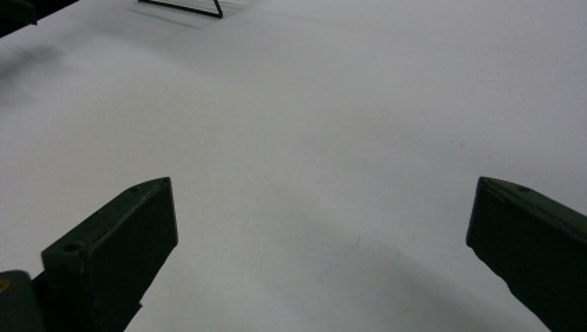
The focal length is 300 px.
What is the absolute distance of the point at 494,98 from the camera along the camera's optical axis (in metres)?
0.18

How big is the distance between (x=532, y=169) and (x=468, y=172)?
0.03 metres

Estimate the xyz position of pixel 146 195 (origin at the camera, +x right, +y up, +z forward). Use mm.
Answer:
(-39, -8, 79)

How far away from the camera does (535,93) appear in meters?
0.18

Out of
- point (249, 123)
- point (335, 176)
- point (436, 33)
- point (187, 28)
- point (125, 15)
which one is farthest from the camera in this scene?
point (125, 15)

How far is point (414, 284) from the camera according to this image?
0.12m

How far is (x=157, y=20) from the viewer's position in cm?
37.6

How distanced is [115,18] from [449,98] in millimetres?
442

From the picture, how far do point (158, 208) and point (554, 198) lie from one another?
165mm

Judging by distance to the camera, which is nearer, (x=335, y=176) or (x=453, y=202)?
(x=453, y=202)

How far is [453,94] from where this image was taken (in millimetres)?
190

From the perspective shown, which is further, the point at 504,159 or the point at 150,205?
the point at 504,159

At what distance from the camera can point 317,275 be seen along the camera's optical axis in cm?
13.6

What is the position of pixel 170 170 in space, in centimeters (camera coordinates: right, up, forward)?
(-8.1, -0.3, 19.9)

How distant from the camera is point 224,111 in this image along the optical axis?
0.23m

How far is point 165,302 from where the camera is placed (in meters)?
0.14

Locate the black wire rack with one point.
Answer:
(186, 6)

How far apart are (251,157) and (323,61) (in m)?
0.11
